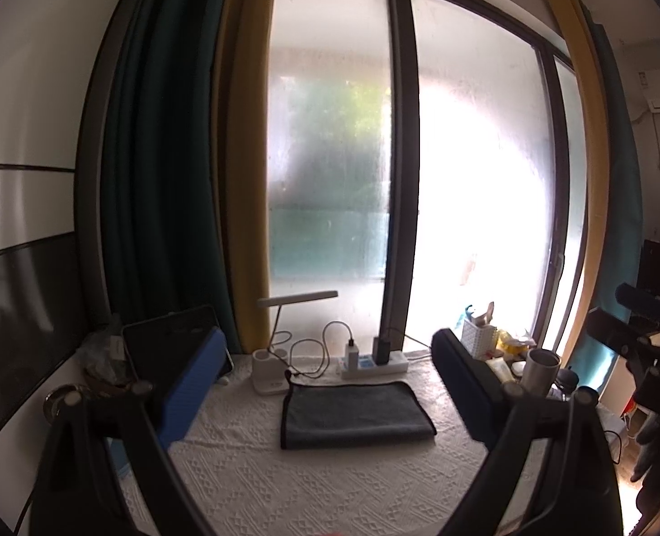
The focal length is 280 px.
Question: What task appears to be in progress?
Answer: The robot appears to be folding or arranging a cloth on the table.

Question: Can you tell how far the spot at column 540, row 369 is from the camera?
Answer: 16.7 inches

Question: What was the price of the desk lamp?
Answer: The photo cannot show that.

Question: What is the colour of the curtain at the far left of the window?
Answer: Dark teal green.

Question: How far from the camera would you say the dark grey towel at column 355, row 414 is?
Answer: 20.8 inches

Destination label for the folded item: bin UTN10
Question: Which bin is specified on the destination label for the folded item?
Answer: Bin UTN10.

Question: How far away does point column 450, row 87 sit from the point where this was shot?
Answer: 28.8 inches

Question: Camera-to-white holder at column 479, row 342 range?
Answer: 27.6 inches

